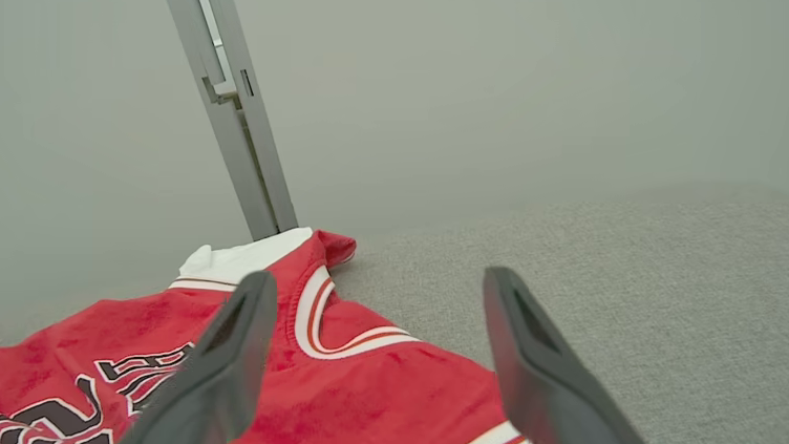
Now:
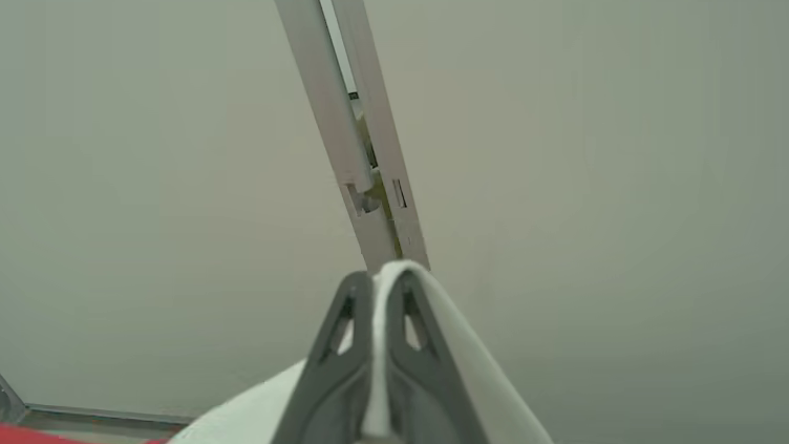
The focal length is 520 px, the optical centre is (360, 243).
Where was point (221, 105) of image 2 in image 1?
[88, 12]
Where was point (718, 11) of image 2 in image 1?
out of view
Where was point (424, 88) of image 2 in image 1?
out of view
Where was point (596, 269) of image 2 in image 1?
[397, 133]
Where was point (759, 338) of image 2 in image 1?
[508, 175]
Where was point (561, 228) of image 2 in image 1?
[369, 101]
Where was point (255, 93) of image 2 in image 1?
[120, 0]
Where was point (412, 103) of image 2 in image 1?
[252, 3]
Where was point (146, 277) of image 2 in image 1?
[1, 203]
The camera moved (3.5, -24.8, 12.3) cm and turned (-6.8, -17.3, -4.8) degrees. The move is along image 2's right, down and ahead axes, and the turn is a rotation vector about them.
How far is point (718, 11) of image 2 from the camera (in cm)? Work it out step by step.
Same point in image 1: out of view, so can't triangulate
Depth ~ 37.8 cm
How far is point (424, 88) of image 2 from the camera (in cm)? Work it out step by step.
Same point in image 1: out of view, so can't triangulate
Depth ~ 48.5 cm
